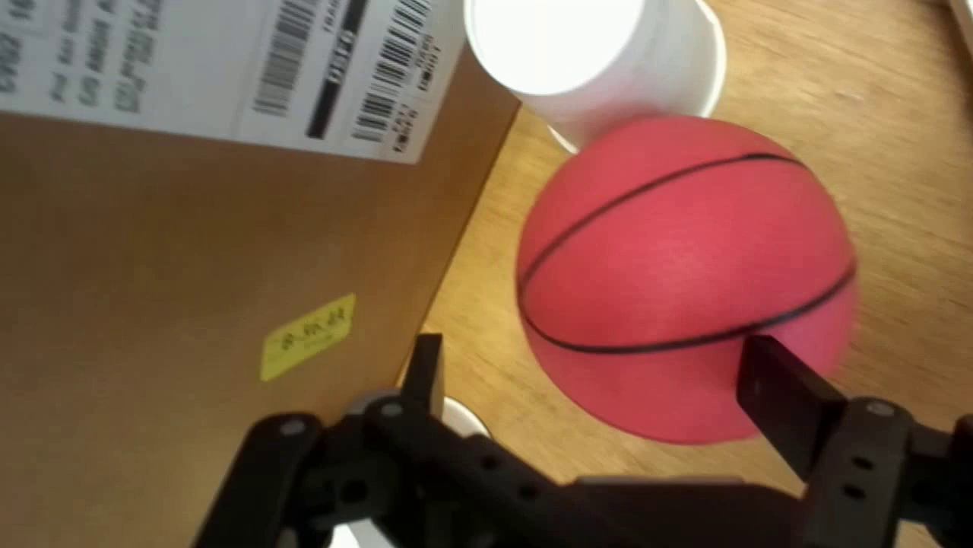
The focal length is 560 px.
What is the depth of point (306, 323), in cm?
22.6
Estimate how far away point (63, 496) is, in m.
0.165
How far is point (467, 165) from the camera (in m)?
0.276
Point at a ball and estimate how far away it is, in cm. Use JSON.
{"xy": [687, 253], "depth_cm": 15.7}
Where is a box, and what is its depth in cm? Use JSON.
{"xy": [184, 240], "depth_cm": 15.4}
